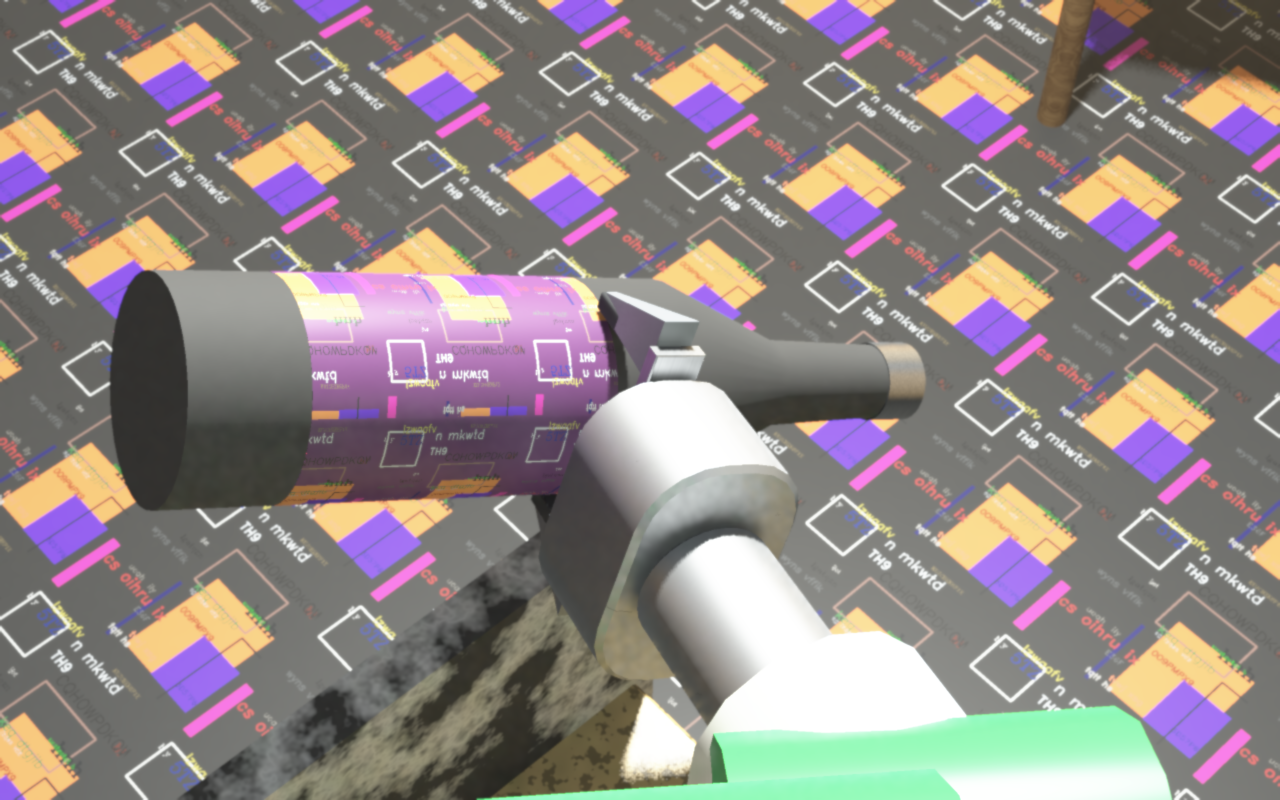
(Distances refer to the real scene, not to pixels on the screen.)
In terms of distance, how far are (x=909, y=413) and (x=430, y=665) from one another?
0.210 metres

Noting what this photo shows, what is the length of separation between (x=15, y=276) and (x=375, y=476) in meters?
1.291

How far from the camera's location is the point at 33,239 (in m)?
1.903

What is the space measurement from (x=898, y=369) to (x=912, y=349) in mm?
15

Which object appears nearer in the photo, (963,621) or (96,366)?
(963,621)

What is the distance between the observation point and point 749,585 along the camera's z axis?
63.8 cm

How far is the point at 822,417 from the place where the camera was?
2.609 feet

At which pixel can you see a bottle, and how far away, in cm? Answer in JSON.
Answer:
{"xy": [421, 382], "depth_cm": 67.5}

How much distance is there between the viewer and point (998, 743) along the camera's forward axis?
21.99 inches

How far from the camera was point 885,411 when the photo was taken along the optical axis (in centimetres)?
80.8

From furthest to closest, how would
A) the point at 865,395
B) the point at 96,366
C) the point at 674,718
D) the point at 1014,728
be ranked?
1. the point at 96,366
2. the point at 674,718
3. the point at 865,395
4. the point at 1014,728

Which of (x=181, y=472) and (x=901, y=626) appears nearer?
(x=181, y=472)

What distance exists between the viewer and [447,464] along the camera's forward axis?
69.0cm

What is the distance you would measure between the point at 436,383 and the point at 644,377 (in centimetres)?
6.7

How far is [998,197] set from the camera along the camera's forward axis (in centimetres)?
195.1

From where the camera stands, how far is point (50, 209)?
1925 millimetres

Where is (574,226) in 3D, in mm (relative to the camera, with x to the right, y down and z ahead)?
(-59, -157, 1922)

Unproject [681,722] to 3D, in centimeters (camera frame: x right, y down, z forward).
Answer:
(3.2, 24.6, 161.7)
